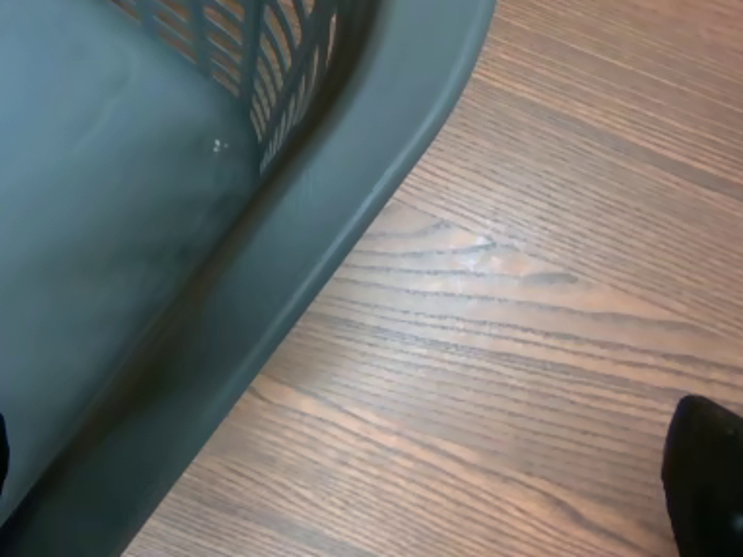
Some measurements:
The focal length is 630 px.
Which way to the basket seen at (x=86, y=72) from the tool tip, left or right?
left
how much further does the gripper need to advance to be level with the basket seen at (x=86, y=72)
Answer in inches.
11.4 in
